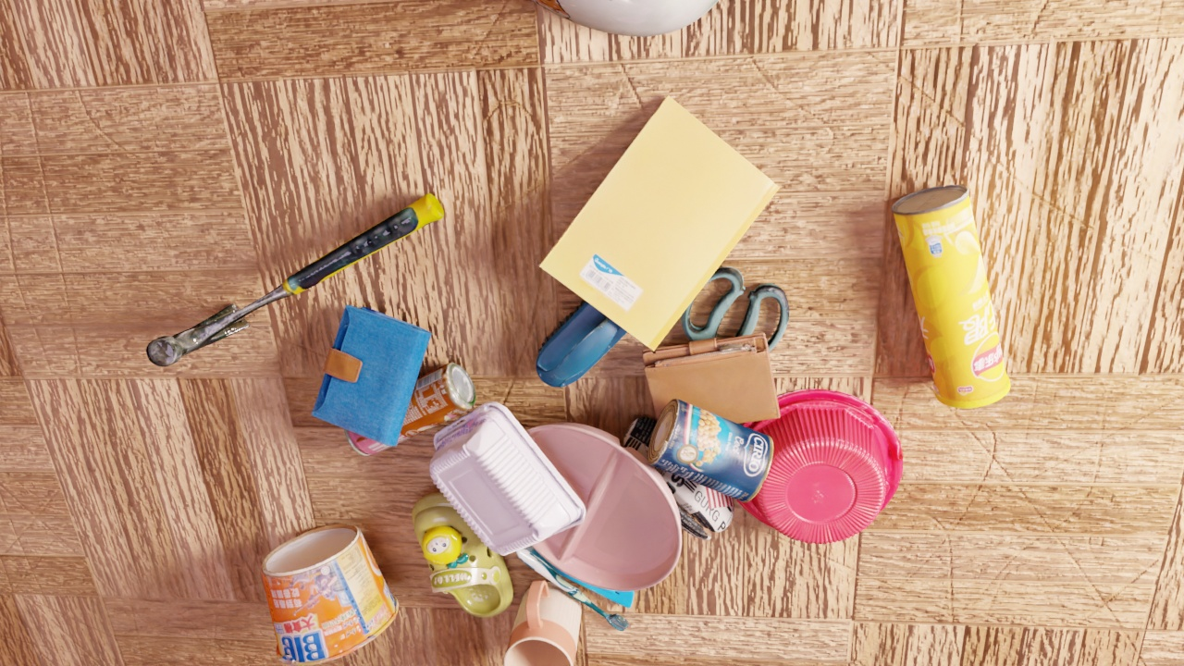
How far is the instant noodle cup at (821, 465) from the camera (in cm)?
93.0
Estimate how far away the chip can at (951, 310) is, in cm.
83.0
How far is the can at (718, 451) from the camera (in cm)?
88.0
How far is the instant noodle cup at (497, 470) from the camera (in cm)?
95.0
